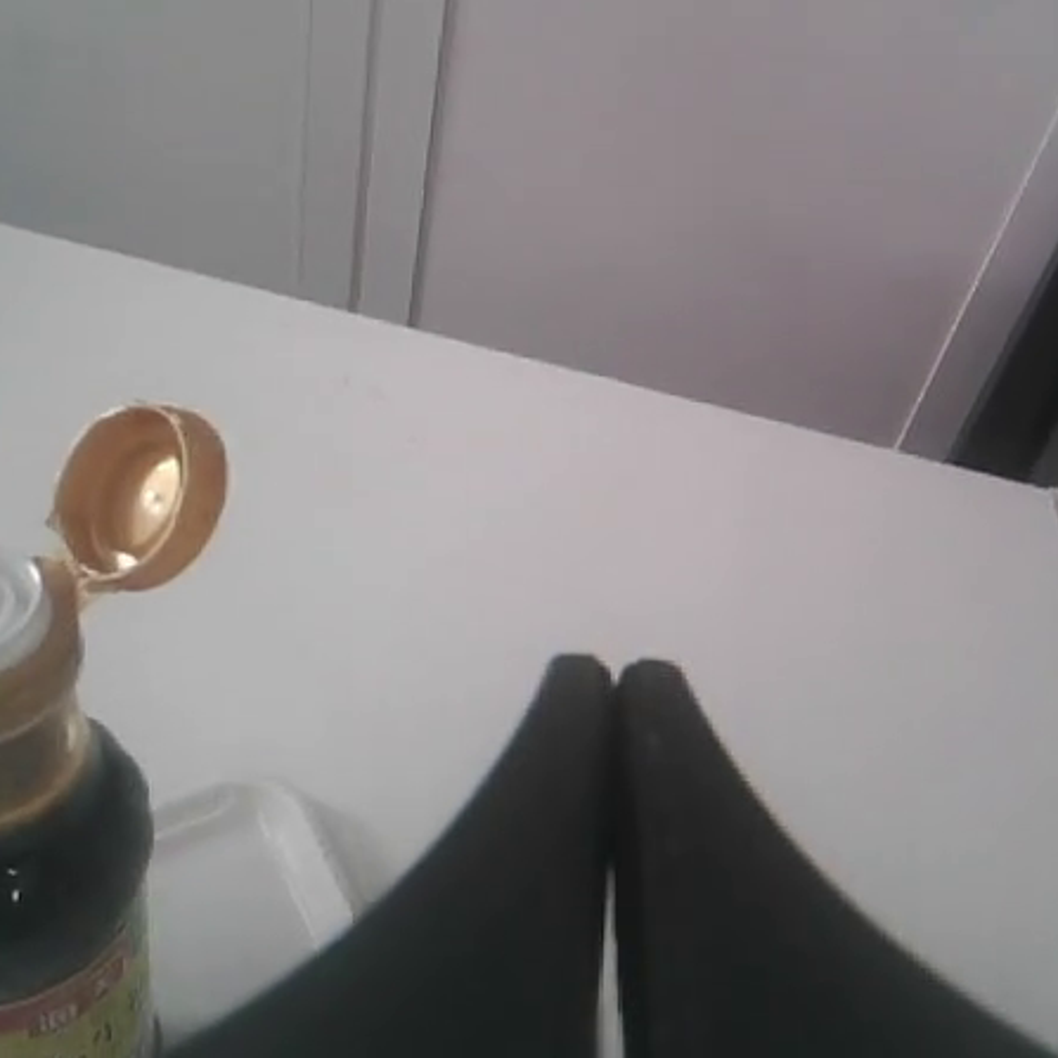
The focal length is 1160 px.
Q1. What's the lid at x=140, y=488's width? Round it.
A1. Approximately 4 cm.

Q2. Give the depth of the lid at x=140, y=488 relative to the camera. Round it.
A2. Approximately 25 cm.

